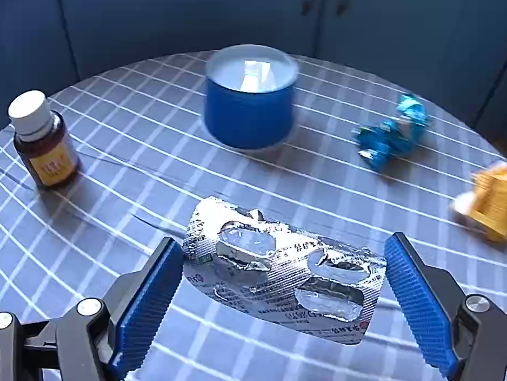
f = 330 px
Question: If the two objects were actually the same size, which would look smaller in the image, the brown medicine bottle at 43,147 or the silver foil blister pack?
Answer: The brown medicine bottle

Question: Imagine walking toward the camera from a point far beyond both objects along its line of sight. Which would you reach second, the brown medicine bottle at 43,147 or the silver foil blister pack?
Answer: The silver foil blister pack

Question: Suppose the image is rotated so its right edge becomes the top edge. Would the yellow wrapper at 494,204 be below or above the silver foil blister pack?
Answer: Above

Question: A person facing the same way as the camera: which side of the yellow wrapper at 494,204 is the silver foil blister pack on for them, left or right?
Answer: Left

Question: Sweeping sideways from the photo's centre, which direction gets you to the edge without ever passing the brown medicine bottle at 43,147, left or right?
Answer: Right

